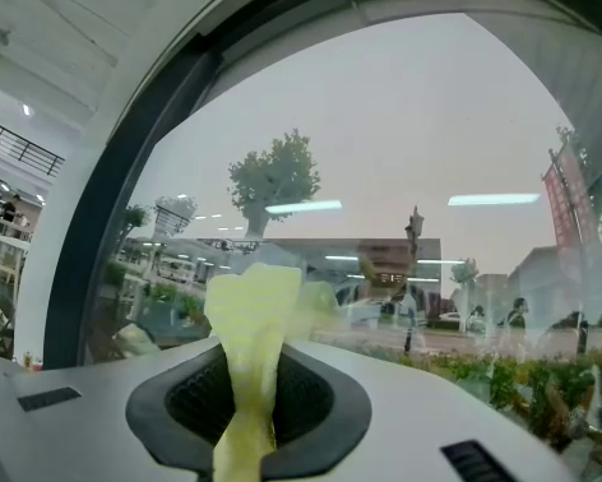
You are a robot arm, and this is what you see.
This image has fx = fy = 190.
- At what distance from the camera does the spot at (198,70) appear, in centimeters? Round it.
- Around 71 centimeters.
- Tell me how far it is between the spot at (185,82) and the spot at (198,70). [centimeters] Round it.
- Around 14 centimeters.
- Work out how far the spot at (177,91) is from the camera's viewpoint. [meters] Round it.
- Around 0.63 meters.
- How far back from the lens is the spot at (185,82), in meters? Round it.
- Around 0.66 meters.
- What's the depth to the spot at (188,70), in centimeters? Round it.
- Around 67 centimeters.
